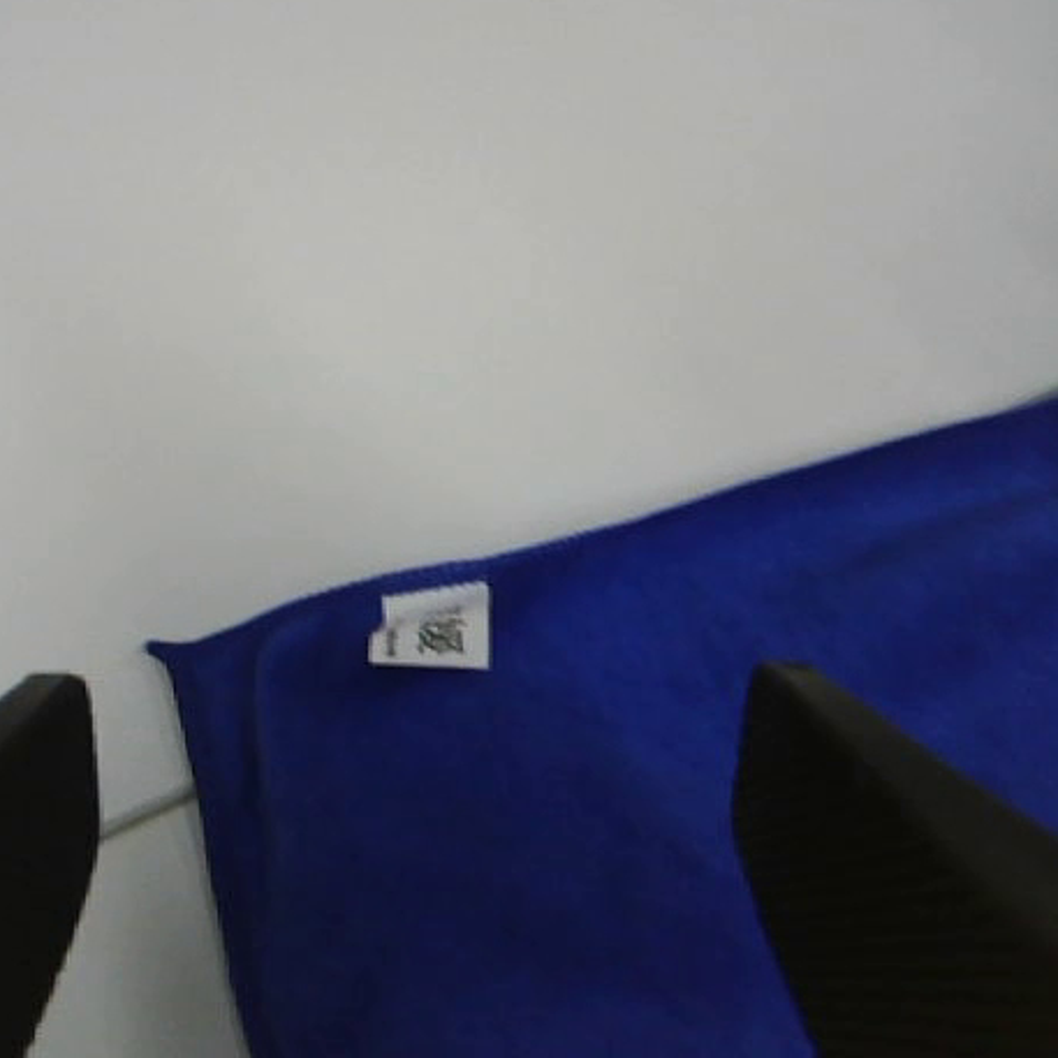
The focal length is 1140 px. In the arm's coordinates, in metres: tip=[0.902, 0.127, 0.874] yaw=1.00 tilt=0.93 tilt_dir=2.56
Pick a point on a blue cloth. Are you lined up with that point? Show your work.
Blue cloth: at (468, 862)
Spot straight below the gripper: (386, 967)
Offset right in the picture ~ 0.018 m
Offset up in the picture ~ 0.021 m
Picture right, in the arm's axes = (cos(yaw), sin(yaw)) = (cos(1.00), sin(1.00)) = (0.540, 0.841)
Picture up, in the arm's axes = (-sin(yaw), cos(yaw)) = (-0.841, 0.540)
Move = offset right * picture right + offset up * picture up = 0.018 * (0.540, 0.841) + 0.021 * (-0.841, 0.540) = (-0.008, 0.026) m
Goal = tip + move = (0.902, 0.127) + (-0.008, 0.026) = (0.894, 0.153) m
Distance to move = sqrt((-0.008)**2 + 0.026**2) = 0.027 m
Lined up (within 0.02 m)? 0.027 >= 0.02, so no
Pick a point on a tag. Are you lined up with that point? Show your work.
Tag: at (436, 628)
Spot straight below the gripper: (386, 967)
Offset right in the picture ~ 0.011 m
Offset up in the picture ~ 0.077 m
Picture right, in the arm's axes = (cos(yaw), sin(yaw)) = (cos(1.00), sin(1.00)) = (0.540, 0.841)
Picture up, in the arm's axes = (-sin(yaw), cos(yaw)) = (-0.841, 0.540)
Move = offset right * picture right + offset up * picture up = 0.011 * (0.540, 0.841) + 0.077 * (-0.841, 0.540) = (-0.059, 0.051) m
Goal = tip + move = (0.902, 0.127) + (-0.059, 0.051) = (0.843, 0.178) m
Distance to move = sqrt((-0.059)**2 + 0.051**2) = 0.078 m
Lined up (within 0.02 m)? 0.078 >= 0.02, so no
